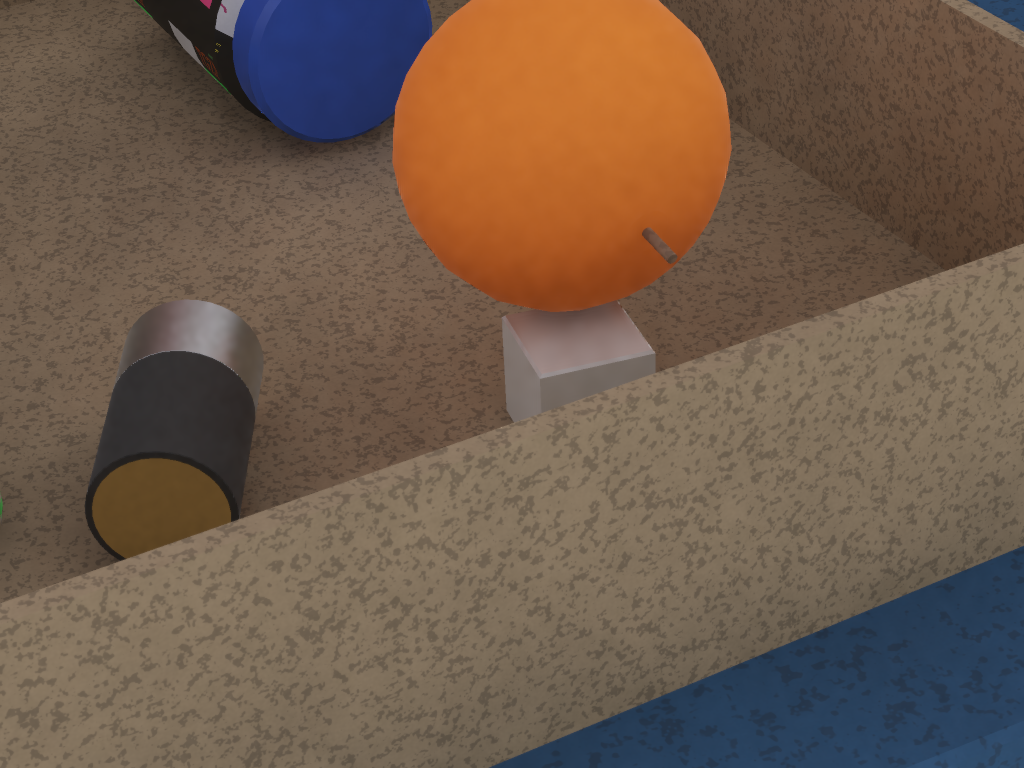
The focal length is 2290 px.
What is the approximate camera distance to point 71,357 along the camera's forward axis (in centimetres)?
57.4

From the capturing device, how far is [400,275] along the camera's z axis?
0.600 meters

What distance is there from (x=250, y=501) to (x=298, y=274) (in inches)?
3.90

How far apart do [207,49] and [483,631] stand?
10.78 inches

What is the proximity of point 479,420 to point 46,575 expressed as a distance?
0.108 metres

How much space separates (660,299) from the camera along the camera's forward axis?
584 mm

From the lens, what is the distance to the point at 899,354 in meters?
0.450

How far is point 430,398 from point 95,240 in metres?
0.124

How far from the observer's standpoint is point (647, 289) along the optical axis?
58.9cm

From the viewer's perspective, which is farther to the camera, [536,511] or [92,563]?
[92,563]

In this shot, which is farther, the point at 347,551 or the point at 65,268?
the point at 65,268

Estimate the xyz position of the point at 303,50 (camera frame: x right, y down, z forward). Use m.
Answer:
(-0.058, -0.093, 0.635)

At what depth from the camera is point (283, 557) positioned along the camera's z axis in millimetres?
397

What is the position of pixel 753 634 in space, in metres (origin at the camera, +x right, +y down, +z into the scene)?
(0.050, 0.051, 0.469)

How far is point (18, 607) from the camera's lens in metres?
0.378

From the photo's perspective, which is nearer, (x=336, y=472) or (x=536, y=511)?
(x=536, y=511)

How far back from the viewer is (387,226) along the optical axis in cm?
62.1

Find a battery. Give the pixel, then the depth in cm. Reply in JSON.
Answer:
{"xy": [176, 429], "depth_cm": 48.8}
